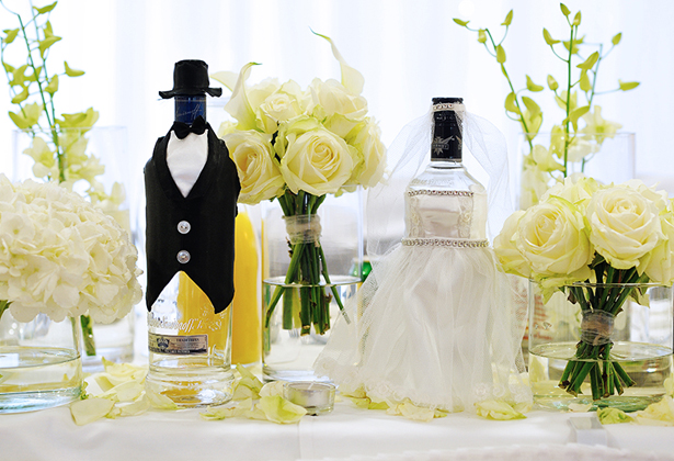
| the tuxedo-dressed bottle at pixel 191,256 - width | 78 mm |
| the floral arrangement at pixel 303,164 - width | 147 mm |
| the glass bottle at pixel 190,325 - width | 79 mm |
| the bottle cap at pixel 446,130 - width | 27 mm |
